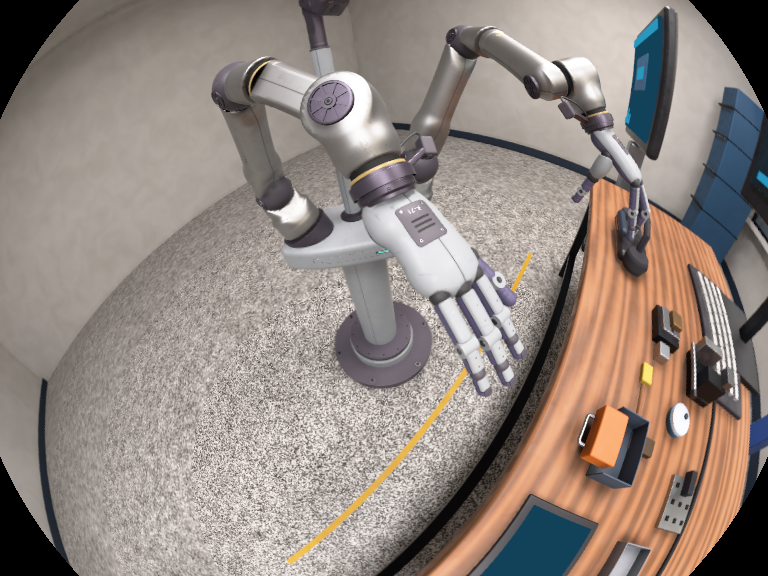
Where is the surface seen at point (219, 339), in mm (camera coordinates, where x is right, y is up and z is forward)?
(-1180, -369, 1523)

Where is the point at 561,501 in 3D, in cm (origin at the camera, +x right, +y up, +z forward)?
(31.5, -37.9, 25.2)

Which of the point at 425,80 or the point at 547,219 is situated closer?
the point at 547,219

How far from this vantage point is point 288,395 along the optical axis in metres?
1.234

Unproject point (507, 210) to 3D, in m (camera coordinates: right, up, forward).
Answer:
(1.177, 0.738, 2.135)

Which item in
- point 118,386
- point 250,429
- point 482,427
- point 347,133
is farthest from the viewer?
point 118,386

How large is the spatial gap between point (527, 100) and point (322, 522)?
4.844 metres

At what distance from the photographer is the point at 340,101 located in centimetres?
17.1

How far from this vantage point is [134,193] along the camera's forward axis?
208.8cm

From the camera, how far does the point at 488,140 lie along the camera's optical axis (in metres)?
3.432

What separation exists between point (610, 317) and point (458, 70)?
0.718 metres

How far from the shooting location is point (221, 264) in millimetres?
2102

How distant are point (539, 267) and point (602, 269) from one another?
3.799 ft

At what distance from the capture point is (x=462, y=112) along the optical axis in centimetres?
339.6

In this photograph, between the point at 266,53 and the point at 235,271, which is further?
the point at 266,53

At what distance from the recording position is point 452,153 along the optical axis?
3.212m

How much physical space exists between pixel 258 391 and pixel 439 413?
1.007m

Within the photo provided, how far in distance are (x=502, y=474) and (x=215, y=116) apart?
450.7cm

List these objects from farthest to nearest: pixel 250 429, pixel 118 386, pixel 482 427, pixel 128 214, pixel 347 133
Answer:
1. pixel 128 214
2. pixel 118 386
3. pixel 250 429
4. pixel 482 427
5. pixel 347 133

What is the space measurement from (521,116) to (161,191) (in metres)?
5.416

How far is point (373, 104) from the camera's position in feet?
0.577

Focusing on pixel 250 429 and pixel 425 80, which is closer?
pixel 250 429

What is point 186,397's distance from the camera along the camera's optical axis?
1.225 metres
